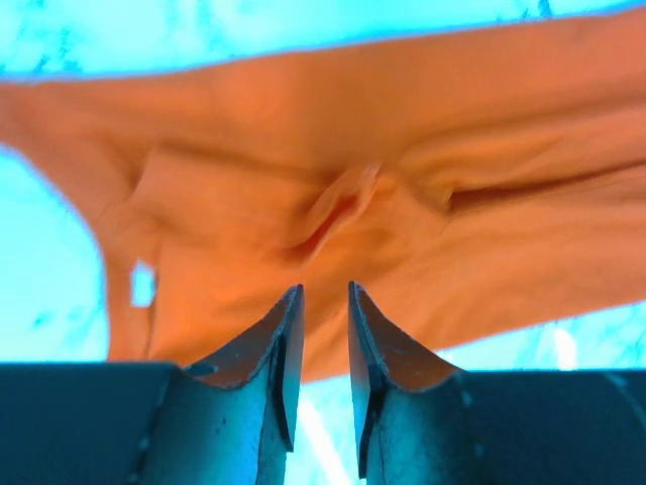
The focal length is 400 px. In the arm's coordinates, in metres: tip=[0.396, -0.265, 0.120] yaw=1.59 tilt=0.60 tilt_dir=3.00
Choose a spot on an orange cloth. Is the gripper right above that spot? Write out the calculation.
Orange cloth: at (456, 172)
Spot straight below the gripper: (308, 230)
Gap right in the picture ≈ 0.092 m
Gap up in the picture ≈ 0.033 m
Picture right, in the arm's axes = (cos(yaw), sin(yaw)) = (cos(1.59), sin(1.59)) = (-0.019, 1.000)
Picture up, in the arm's axes = (-sin(yaw), cos(yaw)) = (-1.000, -0.019)
Move = gap right · picture right + gap up · picture up = 0.092 · (-0.019, 1.000) + 0.033 · (-1.000, -0.019) = (-0.035, 0.091) m
New position = tip + move = (0.396, -0.265) + (-0.035, 0.091) = (0.361, -0.174) m
Length of the move = √((-0.035)² + 0.091²) = 0.097 m
Lined up (within 0.02 m)? 0.097 ≥ 0.02, so no
